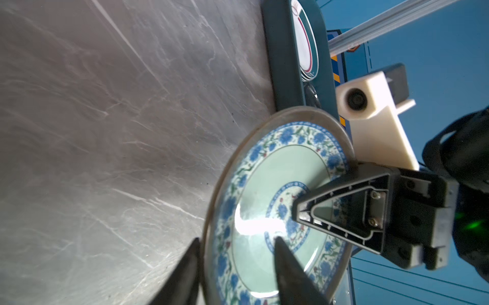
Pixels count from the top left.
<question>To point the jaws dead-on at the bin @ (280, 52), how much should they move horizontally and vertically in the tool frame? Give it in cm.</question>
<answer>Just 8.5 centimeters to the right and 9.6 centimeters up.</answer>
